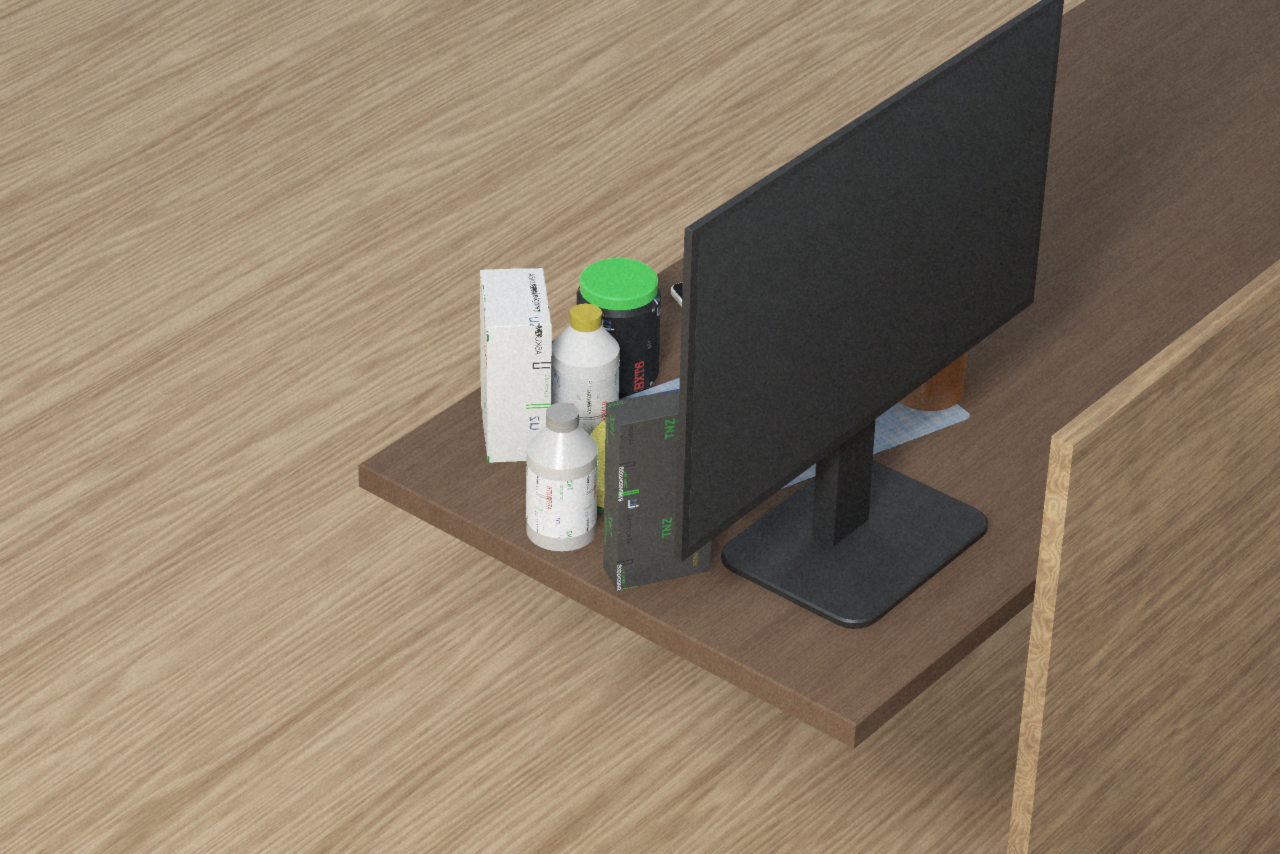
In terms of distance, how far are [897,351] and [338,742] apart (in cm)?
121.2

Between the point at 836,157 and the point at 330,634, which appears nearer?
the point at 836,157

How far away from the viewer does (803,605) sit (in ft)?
10.271

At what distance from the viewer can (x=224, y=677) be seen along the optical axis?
4.185 metres

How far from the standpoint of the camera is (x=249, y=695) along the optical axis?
415.8cm

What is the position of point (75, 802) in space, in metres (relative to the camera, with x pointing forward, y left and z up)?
(3.994, 0.650, -0.432)

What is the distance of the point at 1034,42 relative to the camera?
122.31 inches

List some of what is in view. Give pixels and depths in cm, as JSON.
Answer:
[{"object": "monitor", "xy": [859, 324], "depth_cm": 305.0}, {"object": "jar", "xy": [627, 316], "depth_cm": 334.8}]

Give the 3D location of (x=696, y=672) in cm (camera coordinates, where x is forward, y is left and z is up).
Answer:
(421.0, -6.9, -29.8)

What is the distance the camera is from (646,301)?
132.00 inches

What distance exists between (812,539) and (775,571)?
6.1 cm

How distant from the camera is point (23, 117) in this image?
5.271 metres

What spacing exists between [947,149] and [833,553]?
15.55 inches

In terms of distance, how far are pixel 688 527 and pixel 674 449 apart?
0.149m

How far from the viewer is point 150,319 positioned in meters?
4.822

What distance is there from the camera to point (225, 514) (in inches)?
175.36

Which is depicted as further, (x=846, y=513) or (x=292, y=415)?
(x=292, y=415)

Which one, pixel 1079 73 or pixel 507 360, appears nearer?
pixel 507 360
